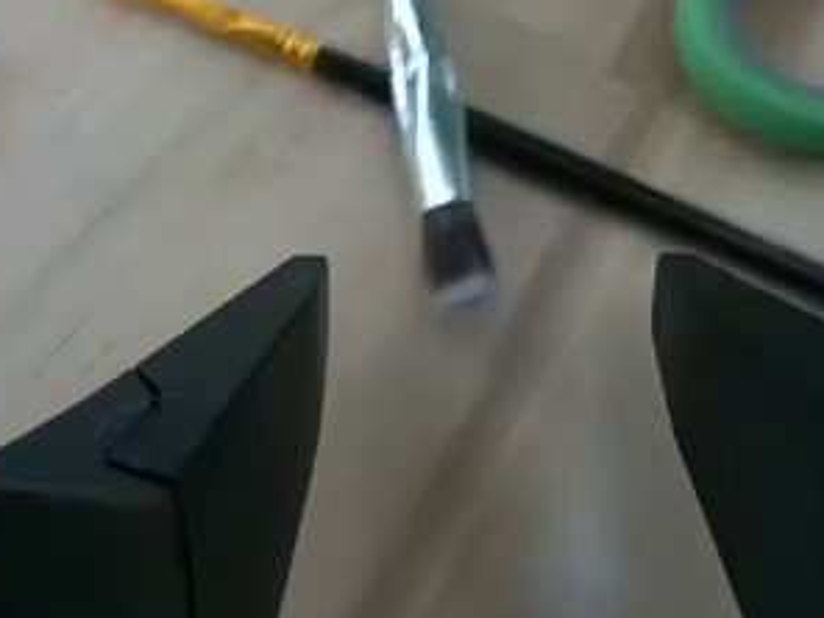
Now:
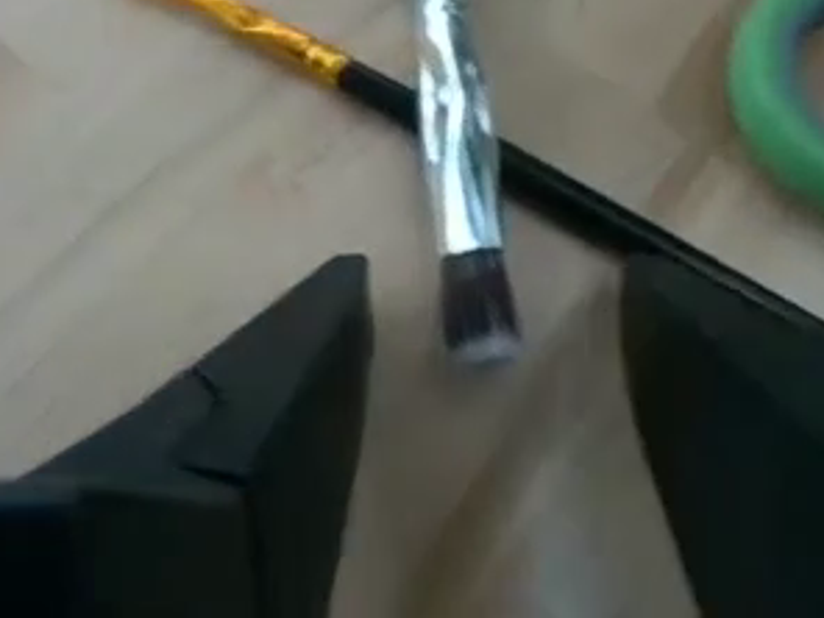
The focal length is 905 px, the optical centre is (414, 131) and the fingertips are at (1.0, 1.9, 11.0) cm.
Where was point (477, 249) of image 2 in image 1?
[451, 202]
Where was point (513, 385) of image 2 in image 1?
[496, 320]
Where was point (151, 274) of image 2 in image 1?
[154, 256]
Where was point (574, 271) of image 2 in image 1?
[544, 216]
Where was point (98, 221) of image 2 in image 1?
[102, 213]
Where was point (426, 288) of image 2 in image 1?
[408, 243]
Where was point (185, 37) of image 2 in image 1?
[169, 40]
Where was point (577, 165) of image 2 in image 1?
[540, 122]
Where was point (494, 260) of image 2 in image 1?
[466, 211]
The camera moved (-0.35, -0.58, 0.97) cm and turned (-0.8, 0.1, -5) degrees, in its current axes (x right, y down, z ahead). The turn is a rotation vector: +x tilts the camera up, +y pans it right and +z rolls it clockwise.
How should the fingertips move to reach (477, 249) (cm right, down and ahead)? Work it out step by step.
Same point in image 1: (451, 202)
Lens distortion: small
Corrected for the turn = (451, 202) rotated by (0.8, -0.1, 5) degrees = (444, 192)
Disparity in y = 192 - 249 = -57 px
Pixels from centre = 192 - 131 = 61 px
Depth = (focal length * move down - pixels from centre * move ahead) / disparity = (905 * (-0.58) - 61 * 0.97) / (-57) = (-524.9 - 59.17) / (-57) = -584.07 / (-57) = 10.2 cm
Right of the camera = (x - centre x) * depth / focal length = (477 - 414) * 10.2 / 905 = 0.7 cm
Down from the camera = (y - centre y) * depth / focal length = (249 - 131) * 10.2 / 905 = 1.3 cm
From the fingertips = (right, down, depth) - fingertips = (0.7, 1.3, 10.2) - (1.0, 1.9, 11.0) = (-0.3, -0.6, -0.8) cm
Would the fingertips close on that exact spot? yes
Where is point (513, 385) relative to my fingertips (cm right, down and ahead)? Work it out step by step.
Same point in image 1: (496, 320)
Lens distortion: small
Corrected for the turn = (496, 320) rotated by (0.8, -0.1, 5) degrees = (478, 313)
Disparity in y = 313 - 385 = -72 px
Pixels from centre = 313 - 131 = 182 px
Depth = (focal length * move down - pixels from centre * move ahead) / disparity = (905 * (-0.58) - 182 * 0.97) / (-72) = (-524.9 - 176.54) / (-72) = -701.44 / (-72) = 9.7 cm
Right of the camera = (x - centre x) * depth / focal length = (513 - 414) * 9.7 / 905 = 1.1 cm
Down from the camera = (y - centre y) * depth / focal length = (385 - 131) * 9.7 / 905 = 2.7 cm
From the fingertips = (right, down, depth) - fingertips = (1.1, 2.7, 9.7) - (1.0, 1.9, 11.0) = (0.1, 0.8, -1.3) cm
Would the fingertips close on that exact spot? yes
